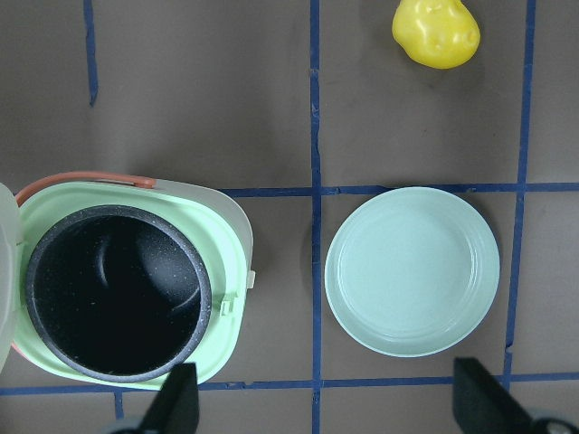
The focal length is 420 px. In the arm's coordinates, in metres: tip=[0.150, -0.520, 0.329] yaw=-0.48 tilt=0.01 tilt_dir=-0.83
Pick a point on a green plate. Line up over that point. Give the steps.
Green plate: at (412, 261)
Spot straight below the gripper: (300, 239)
Gap right in the picture: about 0.132 m
Gap up in the picture: about -0.029 m
Picture right, in the arm's axes = (cos(yaw), sin(yaw)) = (cos(-0.48), sin(-0.48)) = (0.887, -0.462)
Picture up, in the arm's axes = (-sin(yaw), cos(yaw)) = (0.462, 0.887)
Move = gap right * picture right + gap up * picture up = 0.132 * (0.887, -0.462) + (-0.029) * (0.462, 0.887) = (0.104, -0.087) m
Goal = tip + move = (0.150, -0.520) + (0.104, -0.087) = (0.254, -0.607) m
Distance to move = sqrt(0.104^2 + (-0.087)^2) = 0.136 m
Lined up already (within 0.02 m)? 0.136 >= 0.02, so no
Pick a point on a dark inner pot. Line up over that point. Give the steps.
Dark inner pot: at (119, 289)
Spot straight below the gripper: (300, 239)
Gap right in the picture: about -0.189 m
Gap up in the picture: about -0.041 m
Picture right, in the arm's axes = (cos(yaw), sin(yaw)) = (cos(-0.48), sin(-0.48)) = (0.887, -0.462)
Picture up, in the arm's axes = (-sin(yaw), cos(yaw)) = (0.462, 0.887)
Move = gap right * picture right + gap up * picture up = -0.189 * (0.887, -0.462) + (-0.041) * (0.462, 0.887) = (-0.187, 0.051) m
Goal = tip + move = (0.150, -0.520) + (-0.187, 0.051) = (-0.037, -0.469) m
Distance to move = sqrt((-0.187)^2 + 0.051^2) = 0.194 m
Lined up already (within 0.02 m)? 0.194 >= 0.02, so no
